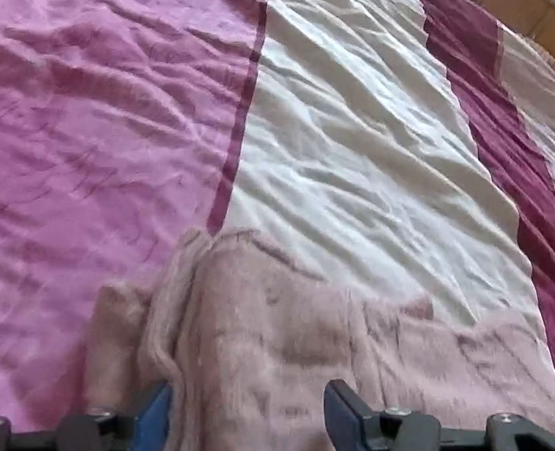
- the wooden ledge at (540,2) distance from lens (inches): 83.2
- the spot at (194,93) z-depth (inches): 14.5
- the spot at (391,238) observed depth (inches): 13.6
- the spot at (98,69) → the wooden ledge at (540,2) length (inches): 100.8
- front-most of the spot at (324,181), the spot at (62,388): spot at (62,388)
- camera-to-spot at (98,69) distance (inches): 12.8
- the spot at (413,5) camera range (inches): 33.5
- distance camera to the spot at (68,279) (inches): 8.4
